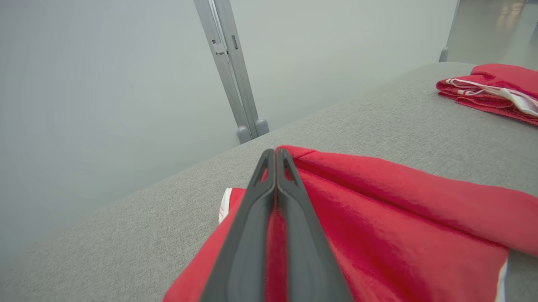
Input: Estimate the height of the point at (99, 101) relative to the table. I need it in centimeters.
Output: 10
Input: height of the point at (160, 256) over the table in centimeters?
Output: 0
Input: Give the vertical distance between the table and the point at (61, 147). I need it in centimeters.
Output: 3
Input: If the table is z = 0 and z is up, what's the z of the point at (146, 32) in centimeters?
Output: 21
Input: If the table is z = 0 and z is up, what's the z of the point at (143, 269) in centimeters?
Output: 0
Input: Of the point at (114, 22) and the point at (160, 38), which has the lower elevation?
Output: point at (160, 38)
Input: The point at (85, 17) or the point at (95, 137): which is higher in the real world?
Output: point at (85, 17)
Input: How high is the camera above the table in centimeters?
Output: 19
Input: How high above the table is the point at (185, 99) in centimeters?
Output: 4
